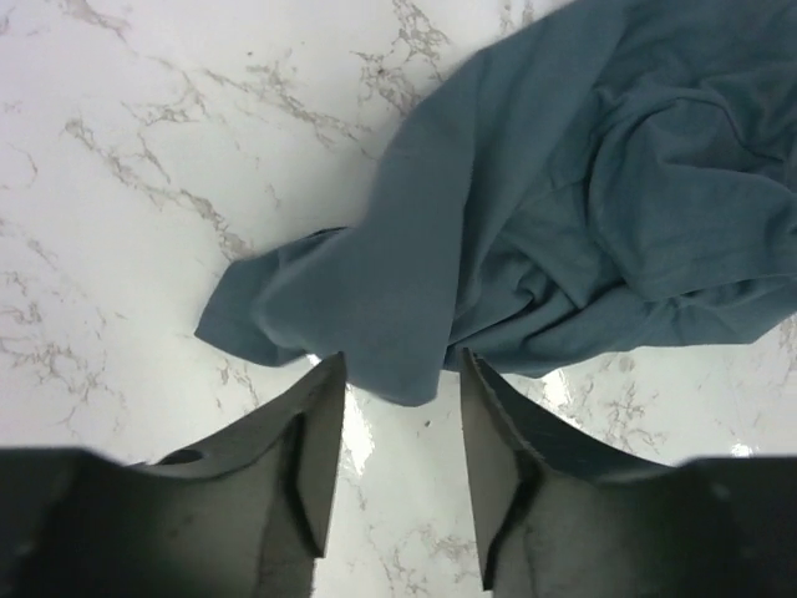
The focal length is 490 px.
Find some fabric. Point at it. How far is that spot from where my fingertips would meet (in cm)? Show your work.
Where the fingertips would meet: pixel (400, 361), depth ≈ 14.9 cm
Fabric: pixel (585, 199), depth ≈ 35.8 cm
Forward = object depth − fingertip depth = 35.8 − 14.9 = 20.9 cm
Right of the fingertips ≈ 13.4 cm
Down from the fingertips ≈ -9.3 cm
Straight-line distance = √(forward² + right² + down²) = √(20.9² + 13.4² + (-9.3)²) = 26.5 cm
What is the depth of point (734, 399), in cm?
39.8
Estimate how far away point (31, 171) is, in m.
0.33
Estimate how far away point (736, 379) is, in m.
0.40
